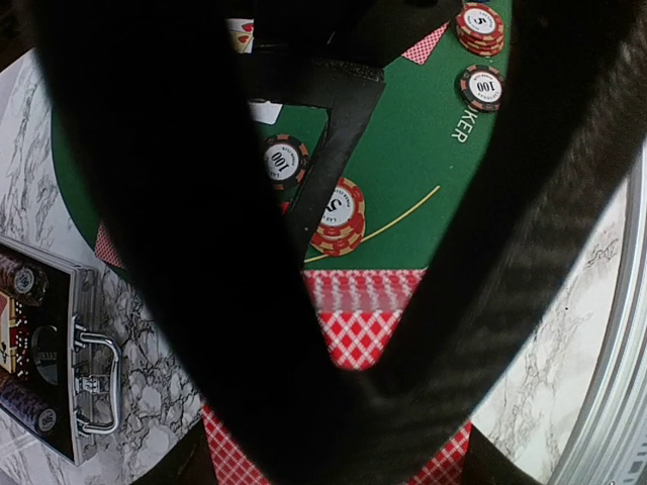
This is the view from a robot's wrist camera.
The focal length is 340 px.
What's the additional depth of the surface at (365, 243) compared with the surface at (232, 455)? 6.4 inches.
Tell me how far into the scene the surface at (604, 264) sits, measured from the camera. 8.4 inches.
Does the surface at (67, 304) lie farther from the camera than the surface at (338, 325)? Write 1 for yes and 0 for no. 1
